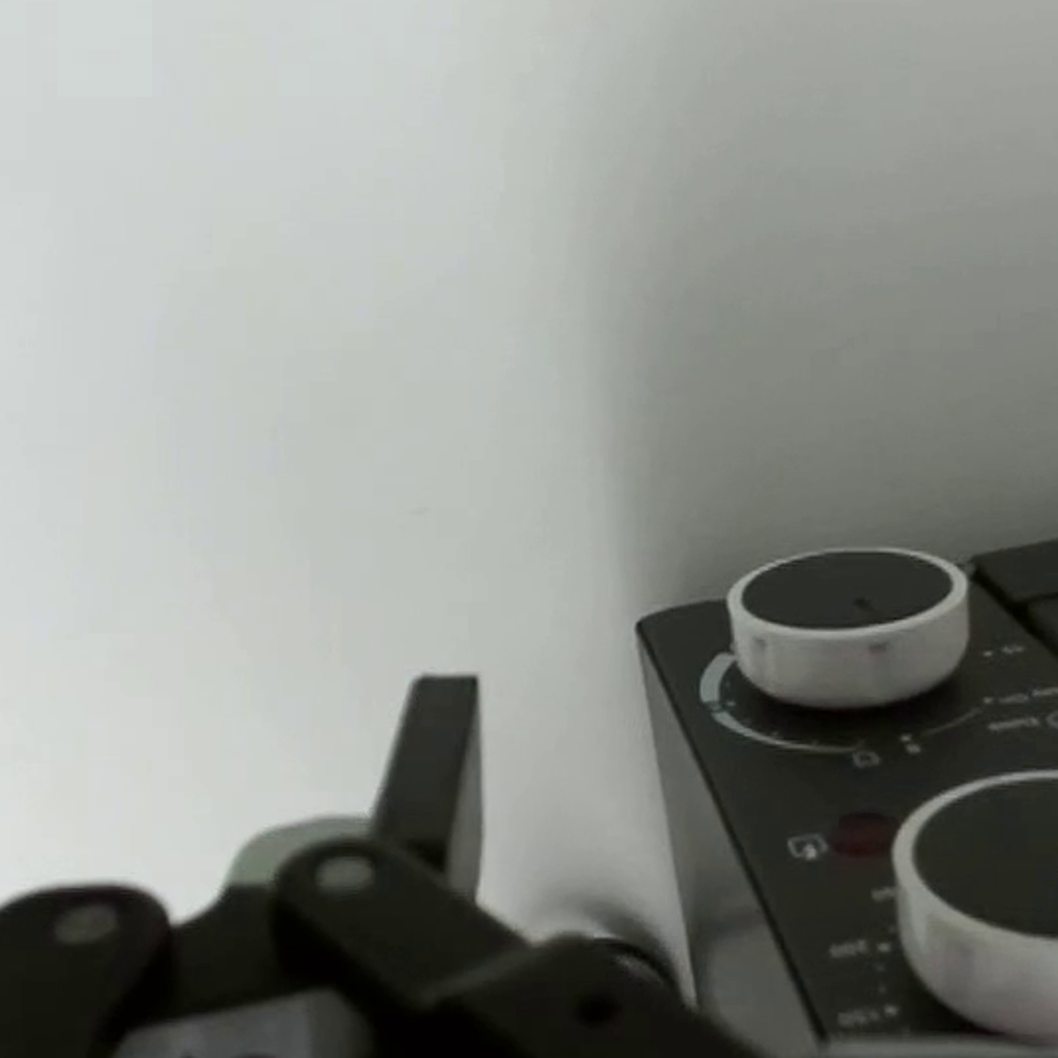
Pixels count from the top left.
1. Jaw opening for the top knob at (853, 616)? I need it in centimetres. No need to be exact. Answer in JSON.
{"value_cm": 4}
